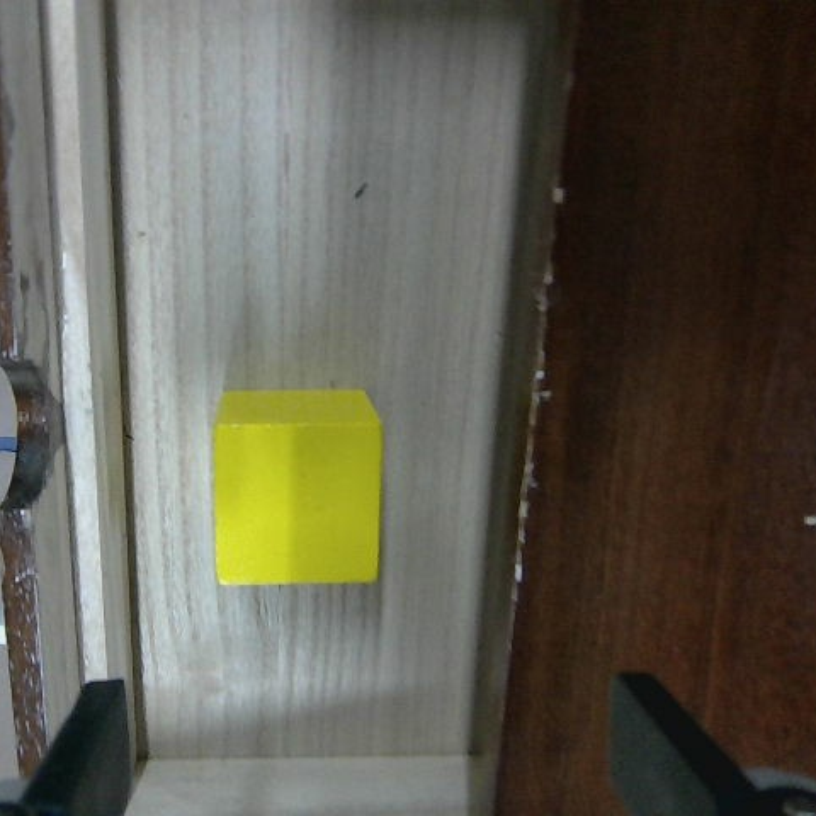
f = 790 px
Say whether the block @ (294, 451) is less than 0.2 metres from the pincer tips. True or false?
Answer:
True.
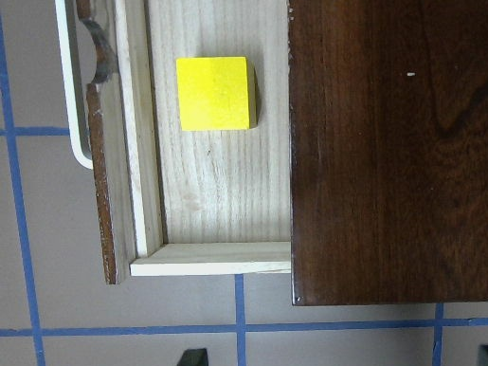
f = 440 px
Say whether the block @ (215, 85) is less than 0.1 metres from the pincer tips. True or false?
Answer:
False.
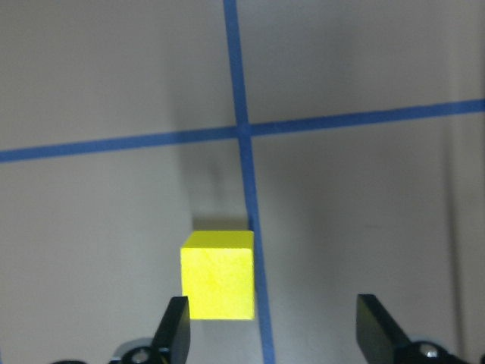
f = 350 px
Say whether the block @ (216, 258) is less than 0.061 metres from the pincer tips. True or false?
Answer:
False.
